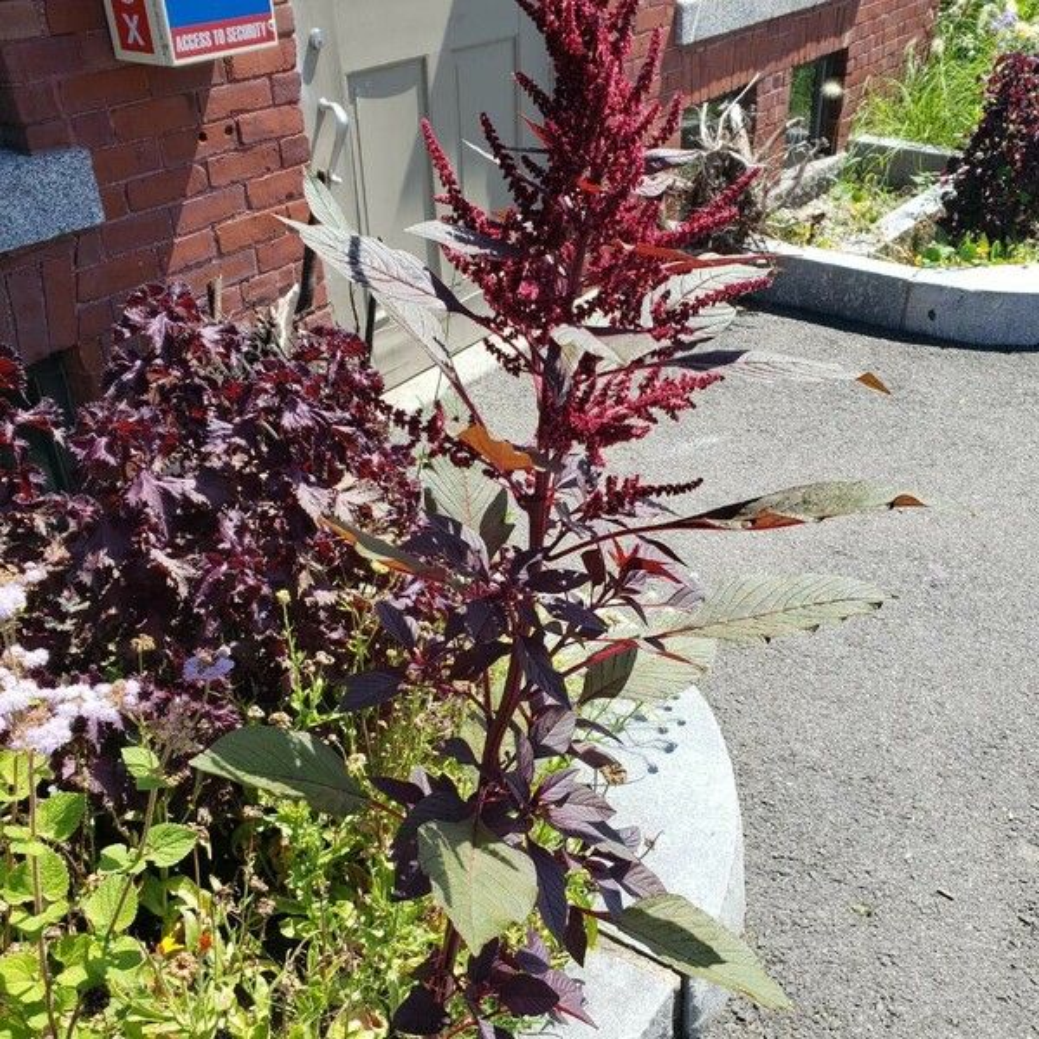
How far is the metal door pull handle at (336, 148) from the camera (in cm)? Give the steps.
Edge pixels: (337, 102), (326, 185)
Real span: about 32.6 cm
Span in the image = sqrt((337 - 326)^2 + (185 - 102)^2) = 84 px
Focal length: about 1130 px
Depth = focal length * real span / span in the image = 1130 * 32.6 / 84 = 438.5 cm
